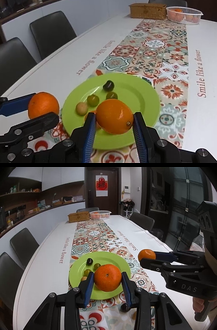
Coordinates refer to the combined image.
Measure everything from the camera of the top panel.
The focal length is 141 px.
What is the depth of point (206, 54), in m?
0.465
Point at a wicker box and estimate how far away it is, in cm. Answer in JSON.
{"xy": [148, 11], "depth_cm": 88.9}
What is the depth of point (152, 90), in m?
0.323
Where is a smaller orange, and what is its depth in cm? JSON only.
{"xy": [114, 117], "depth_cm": 11.0}
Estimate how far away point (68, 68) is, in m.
0.502
